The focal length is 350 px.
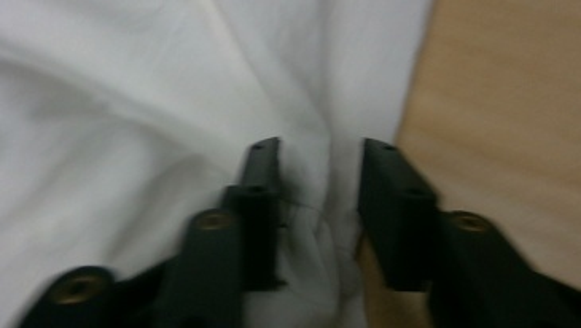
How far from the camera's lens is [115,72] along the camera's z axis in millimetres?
182

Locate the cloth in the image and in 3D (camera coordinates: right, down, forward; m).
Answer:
(107, 82), at (-0.098, -0.044, 0.182)

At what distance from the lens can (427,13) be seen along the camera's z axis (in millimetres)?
166

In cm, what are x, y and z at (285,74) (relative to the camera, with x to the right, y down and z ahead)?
(-0.2, -4.4, 16.9)

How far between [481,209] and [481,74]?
2.29 inches

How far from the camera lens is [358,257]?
126 millimetres

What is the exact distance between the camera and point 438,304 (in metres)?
0.073

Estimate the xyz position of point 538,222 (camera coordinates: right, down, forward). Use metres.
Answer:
(0.089, 0.021, 0.126)

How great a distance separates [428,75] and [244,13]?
0.099 meters

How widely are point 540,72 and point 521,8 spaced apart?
3.4 centimetres

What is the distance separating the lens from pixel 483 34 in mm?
151

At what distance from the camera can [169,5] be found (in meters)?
0.188

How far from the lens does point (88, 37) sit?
0.188 metres

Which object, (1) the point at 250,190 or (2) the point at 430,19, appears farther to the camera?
(2) the point at 430,19

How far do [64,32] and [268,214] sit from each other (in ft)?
0.609

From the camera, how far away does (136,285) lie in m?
0.062

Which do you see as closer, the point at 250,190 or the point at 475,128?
the point at 250,190
